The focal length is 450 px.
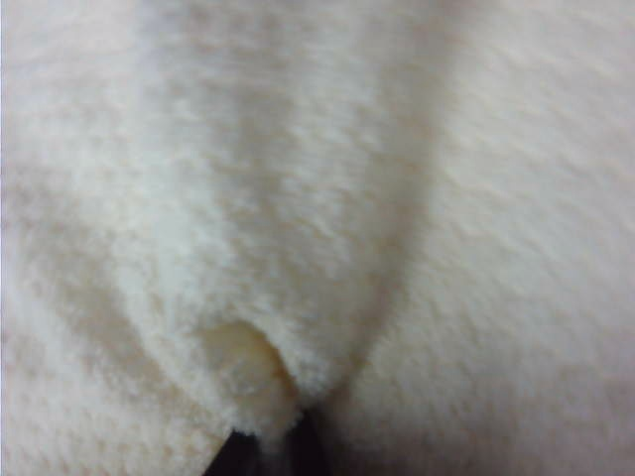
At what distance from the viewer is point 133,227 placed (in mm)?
104

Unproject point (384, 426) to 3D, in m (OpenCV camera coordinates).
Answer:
(0.013, 0.041, 0.098)

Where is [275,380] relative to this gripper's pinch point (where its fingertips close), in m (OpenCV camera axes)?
(-0.002, -0.005, 0.004)

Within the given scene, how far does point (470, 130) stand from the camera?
9.1cm

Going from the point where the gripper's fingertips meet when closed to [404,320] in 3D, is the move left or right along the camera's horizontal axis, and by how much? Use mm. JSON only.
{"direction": "right", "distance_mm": 26}

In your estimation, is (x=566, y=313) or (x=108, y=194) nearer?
(x=566, y=313)

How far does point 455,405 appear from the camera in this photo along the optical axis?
93 mm

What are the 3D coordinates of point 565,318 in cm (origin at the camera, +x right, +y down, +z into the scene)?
(4.5, 1.5, 8.4)

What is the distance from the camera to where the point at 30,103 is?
115 mm

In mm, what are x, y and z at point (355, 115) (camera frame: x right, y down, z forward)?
(7, -25, 91)

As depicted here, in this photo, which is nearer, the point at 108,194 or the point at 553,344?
the point at 553,344

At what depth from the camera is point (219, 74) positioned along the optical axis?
9.9cm

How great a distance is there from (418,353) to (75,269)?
81mm

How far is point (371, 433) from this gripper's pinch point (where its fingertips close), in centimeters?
2.1

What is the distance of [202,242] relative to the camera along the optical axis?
3.74 inches

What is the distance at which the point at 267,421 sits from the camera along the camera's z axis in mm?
97

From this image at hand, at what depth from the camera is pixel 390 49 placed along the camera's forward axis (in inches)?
3.55

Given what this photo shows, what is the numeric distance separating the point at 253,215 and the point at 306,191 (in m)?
0.012

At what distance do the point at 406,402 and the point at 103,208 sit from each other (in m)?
0.082

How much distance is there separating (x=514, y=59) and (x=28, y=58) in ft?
0.392

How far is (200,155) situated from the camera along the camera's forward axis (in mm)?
97

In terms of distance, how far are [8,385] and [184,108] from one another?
7.9cm

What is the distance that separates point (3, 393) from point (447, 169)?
11.5 cm
